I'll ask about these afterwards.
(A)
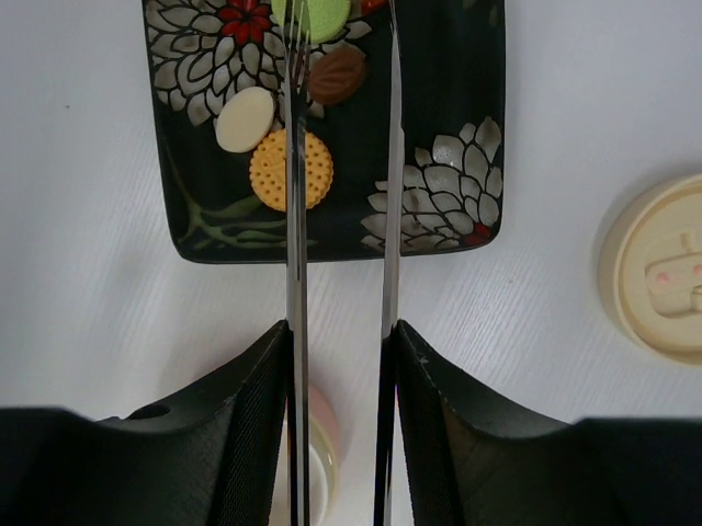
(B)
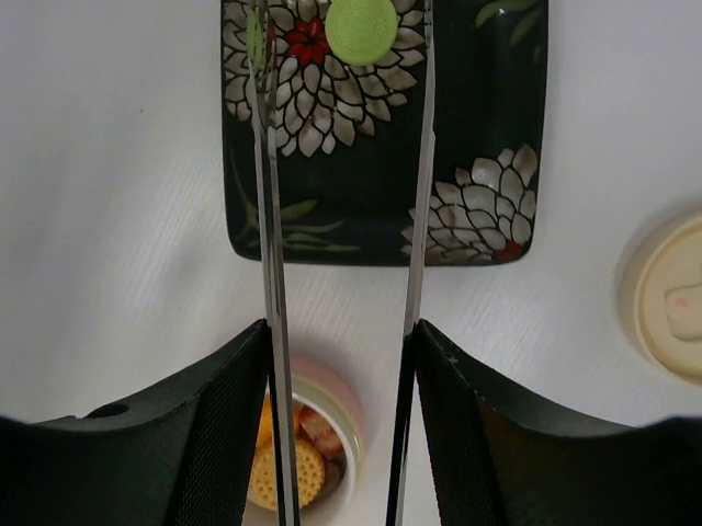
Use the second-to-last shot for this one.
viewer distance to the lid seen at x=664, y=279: 25.9 cm.
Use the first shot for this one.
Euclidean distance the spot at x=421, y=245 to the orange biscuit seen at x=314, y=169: 7.5 cm.
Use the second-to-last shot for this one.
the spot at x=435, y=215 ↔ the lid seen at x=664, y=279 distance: 14.7 cm.
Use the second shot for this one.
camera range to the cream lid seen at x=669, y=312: 27.7 cm.
